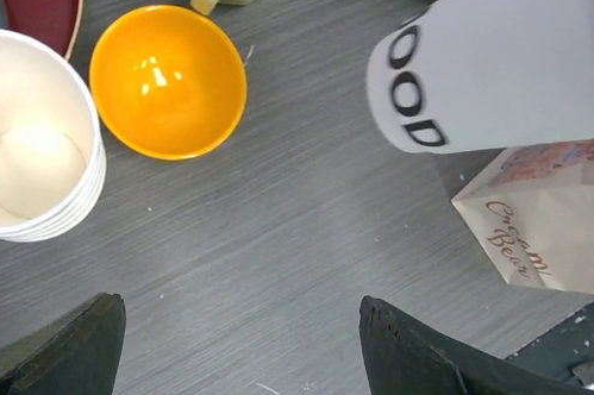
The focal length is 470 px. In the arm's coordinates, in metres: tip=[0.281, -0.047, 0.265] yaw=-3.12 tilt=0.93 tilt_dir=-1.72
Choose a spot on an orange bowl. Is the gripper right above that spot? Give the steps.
Orange bowl: at (169, 82)
Where the gripper would land: (174, 277)
Gap right in the picture: about -0.008 m
Gap up in the picture: about 0.155 m
Picture right, in the arm's axes = (cos(yaw), sin(yaw)) = (cos(-3.12), sin(-3.12)) = (-1.000, -0.022)
Picture up, in the arm's axes = (-sin(yaw), cos(yaw)) = (0.022, -1.000)
Move = gap right * picture right + gap up * picture up = -0.008 * (-1.000, -0.022) + 0.155 * (0.022, -1.000) = (0.011, -0.155) m
Target = tip + move = (0.281, -0.047) + (0.011, -0.155) = (0.292, -0.202) m
Length of the move = sqrt(0.011^2 + (-0.155)^2) = 0.155 m
Lined up (within 0.02 m)? 0.155 >= 0.02, so no
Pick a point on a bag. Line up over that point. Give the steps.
Bag: at (548, 208)
Where the gripper would land: (174, 277)
Gap right in the picture: about 0.283 m
Gap up in the picture: about 0.056 m
Picture right, in the arm's axes = (cos(yaw), sin(yaw)) = (cos(-3.12), sin(-3.12)) = (-1.000, -0.022)
Picture up, in the arm's axes = (-sin(yaw), cos(yaw)) = (0.022, -1.000)
Move = gap right * picture right + gap up * picture up = 0.283 * (-1.000, -0.022) + 0.056 * (0.022, -1.000) = (-0.282, -0.062) m
Target = tip + move = (0.281, -0.047) + (-0.282, -0.062) = (-0.001, -0.109) m
Length of the move = sqrt((-0.282)^2 + (-0.062)^2) = 0.289 m
Lined up already (within 0.02 m)? 0.289 >= 0.02, so no
